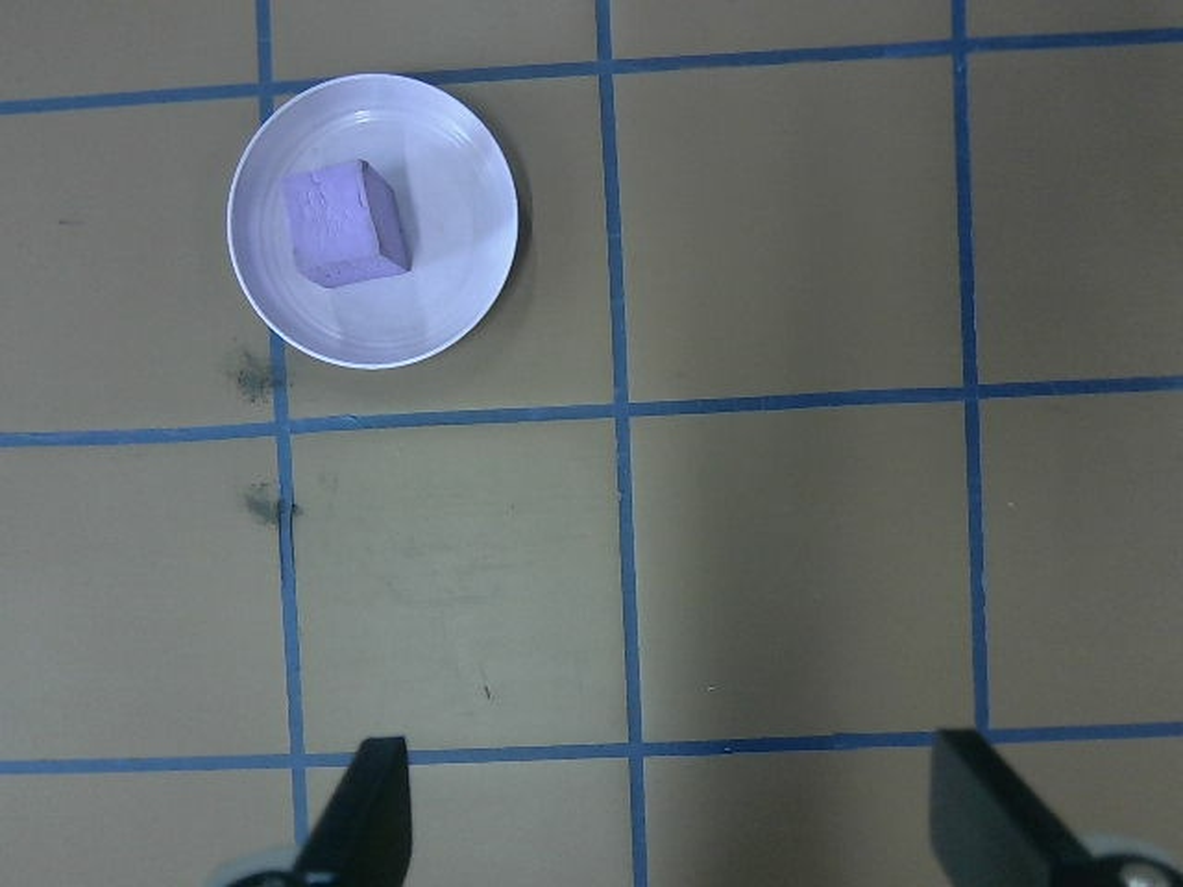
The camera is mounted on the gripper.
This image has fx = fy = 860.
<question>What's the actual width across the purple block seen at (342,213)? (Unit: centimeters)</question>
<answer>7.4</answer>
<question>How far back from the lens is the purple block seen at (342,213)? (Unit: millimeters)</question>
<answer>539</answer>
